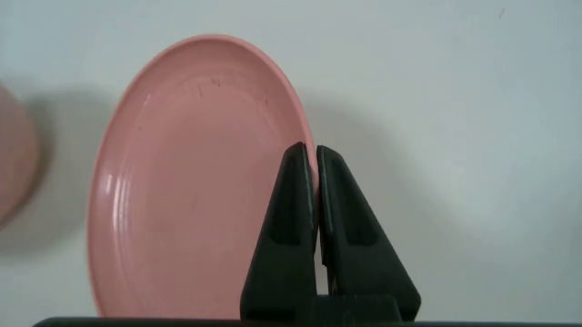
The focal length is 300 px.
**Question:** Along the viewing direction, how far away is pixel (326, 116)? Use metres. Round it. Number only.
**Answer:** 0.24

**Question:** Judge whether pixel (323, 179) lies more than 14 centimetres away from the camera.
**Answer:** No

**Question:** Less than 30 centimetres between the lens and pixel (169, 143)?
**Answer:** Yes

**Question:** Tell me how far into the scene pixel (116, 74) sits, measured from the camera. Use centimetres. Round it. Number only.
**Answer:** 29

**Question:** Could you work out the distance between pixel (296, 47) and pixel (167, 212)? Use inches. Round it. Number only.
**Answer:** 7

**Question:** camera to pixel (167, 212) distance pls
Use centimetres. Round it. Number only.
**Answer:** 19

